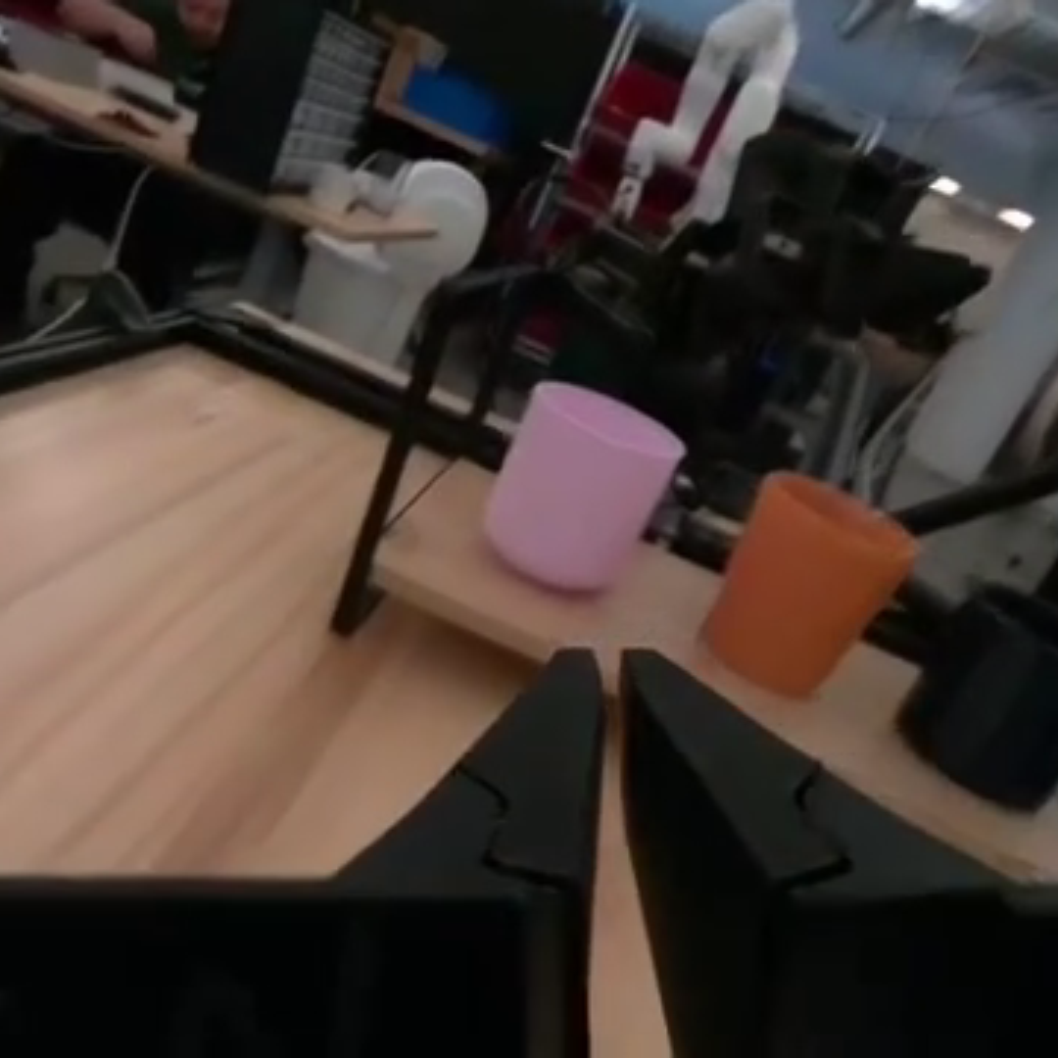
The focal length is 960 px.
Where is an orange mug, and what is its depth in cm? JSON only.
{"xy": [824, 556], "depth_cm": 48.3}
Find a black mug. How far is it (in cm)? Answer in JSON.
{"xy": [1018, 695], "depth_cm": 49.3}
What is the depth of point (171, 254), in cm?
250.7
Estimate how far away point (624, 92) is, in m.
3.609
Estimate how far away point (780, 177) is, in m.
0.630
